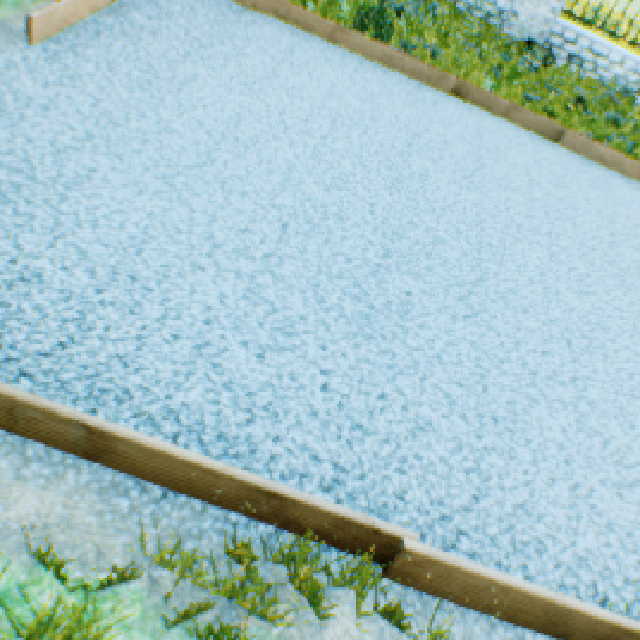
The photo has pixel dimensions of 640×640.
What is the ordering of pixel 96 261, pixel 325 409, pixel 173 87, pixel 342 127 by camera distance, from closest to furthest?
pixel 325 409, pixel 96 261, pixel 173 87, pixel 342 127

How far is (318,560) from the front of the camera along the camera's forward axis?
3.06 metres

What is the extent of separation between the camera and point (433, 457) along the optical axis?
3.66 metres

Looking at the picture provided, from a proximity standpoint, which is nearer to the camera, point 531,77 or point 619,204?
point 619,204

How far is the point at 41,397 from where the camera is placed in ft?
9.79

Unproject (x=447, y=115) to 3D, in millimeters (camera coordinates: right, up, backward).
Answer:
(1326, 2050, -7691)

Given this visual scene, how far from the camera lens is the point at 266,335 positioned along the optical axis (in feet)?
12.9

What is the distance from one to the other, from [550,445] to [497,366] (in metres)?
0.61

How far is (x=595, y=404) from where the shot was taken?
4.47 metres

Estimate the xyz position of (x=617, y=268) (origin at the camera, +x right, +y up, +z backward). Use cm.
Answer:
(250, 42, -620)

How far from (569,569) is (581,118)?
768cm

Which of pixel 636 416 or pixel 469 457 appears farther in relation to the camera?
pixel 636 416

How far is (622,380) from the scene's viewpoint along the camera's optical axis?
15.7 ft

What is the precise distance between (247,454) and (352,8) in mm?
7933

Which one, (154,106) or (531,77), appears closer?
(154,106)

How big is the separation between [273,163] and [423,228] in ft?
3.81

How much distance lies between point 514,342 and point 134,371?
2381 millimetres

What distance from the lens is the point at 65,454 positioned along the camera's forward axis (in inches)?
122

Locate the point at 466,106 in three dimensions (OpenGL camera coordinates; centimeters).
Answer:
(165, 234, -836)

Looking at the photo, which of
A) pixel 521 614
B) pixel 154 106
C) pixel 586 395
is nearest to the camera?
pixel 521 614

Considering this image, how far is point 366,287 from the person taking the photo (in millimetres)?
4604

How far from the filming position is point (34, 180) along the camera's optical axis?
439cm

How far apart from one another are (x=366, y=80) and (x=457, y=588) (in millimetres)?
5742
